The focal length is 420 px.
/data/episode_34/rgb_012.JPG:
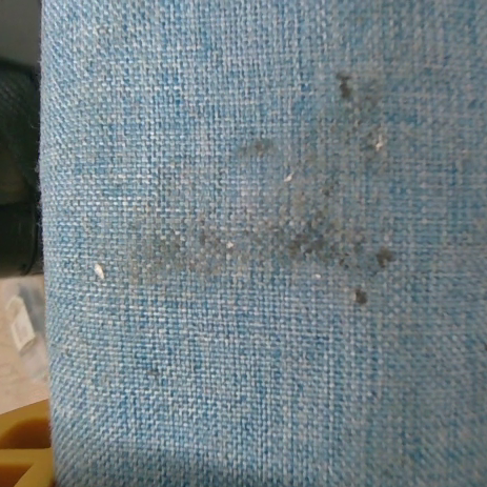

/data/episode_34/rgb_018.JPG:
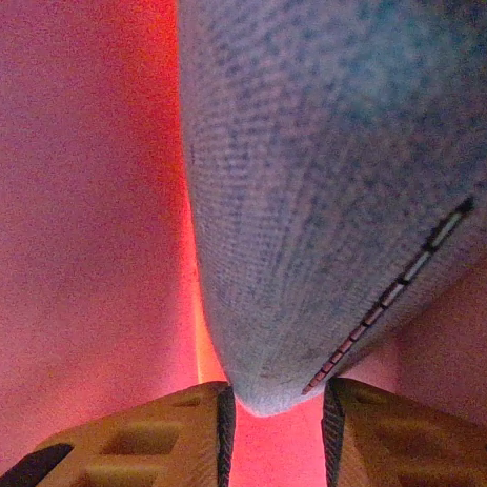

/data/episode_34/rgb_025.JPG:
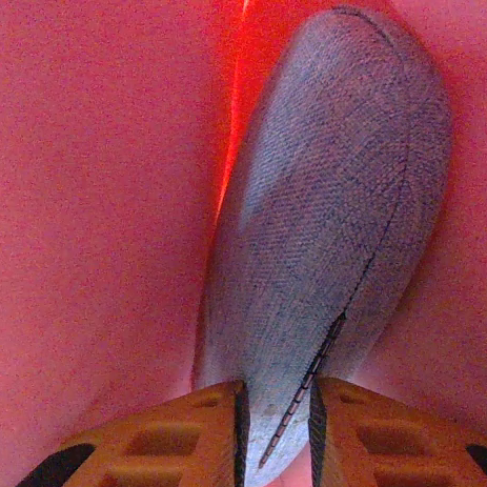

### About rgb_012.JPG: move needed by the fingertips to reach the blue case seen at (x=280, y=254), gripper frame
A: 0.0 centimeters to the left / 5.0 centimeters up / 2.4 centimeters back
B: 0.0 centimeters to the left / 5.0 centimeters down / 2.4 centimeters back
A

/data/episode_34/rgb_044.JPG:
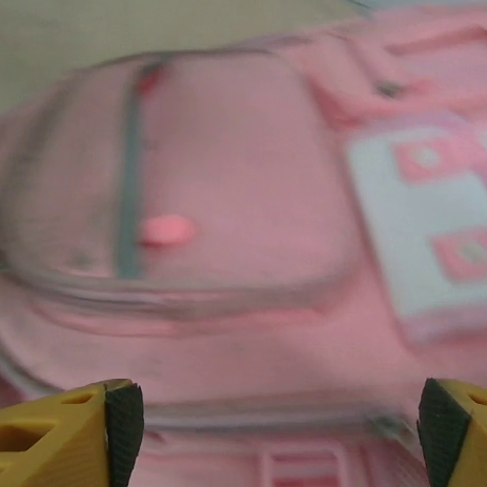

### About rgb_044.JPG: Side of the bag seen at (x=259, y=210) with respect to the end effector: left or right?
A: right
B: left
B

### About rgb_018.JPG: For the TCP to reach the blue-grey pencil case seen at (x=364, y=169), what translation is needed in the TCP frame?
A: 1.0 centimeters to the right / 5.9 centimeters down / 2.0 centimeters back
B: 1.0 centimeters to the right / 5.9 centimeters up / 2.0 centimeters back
B

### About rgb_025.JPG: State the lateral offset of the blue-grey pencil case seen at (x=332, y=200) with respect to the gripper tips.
0.9 centimeters to the right.

